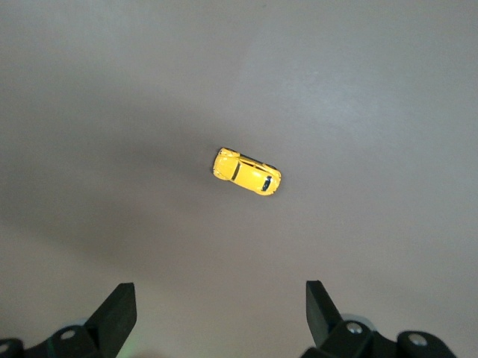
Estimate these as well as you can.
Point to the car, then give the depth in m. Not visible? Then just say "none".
(246,171), 0.423 metres
